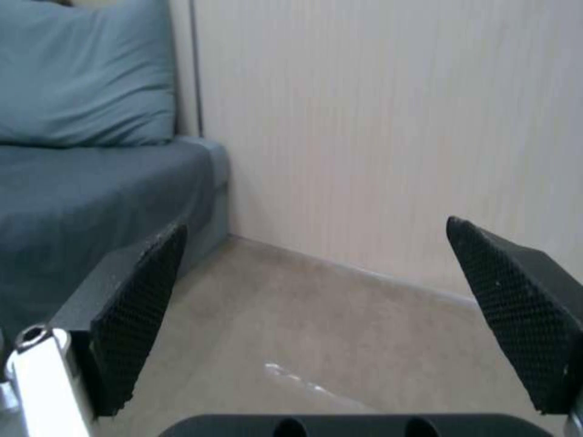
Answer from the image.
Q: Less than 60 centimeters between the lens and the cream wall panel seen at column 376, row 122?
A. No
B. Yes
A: A
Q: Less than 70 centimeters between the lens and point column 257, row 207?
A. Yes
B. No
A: B
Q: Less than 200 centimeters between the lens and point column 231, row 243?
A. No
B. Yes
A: B
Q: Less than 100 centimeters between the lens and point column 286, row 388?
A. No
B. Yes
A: B
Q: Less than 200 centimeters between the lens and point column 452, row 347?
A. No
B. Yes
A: B
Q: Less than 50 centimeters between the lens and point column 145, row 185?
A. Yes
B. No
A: B
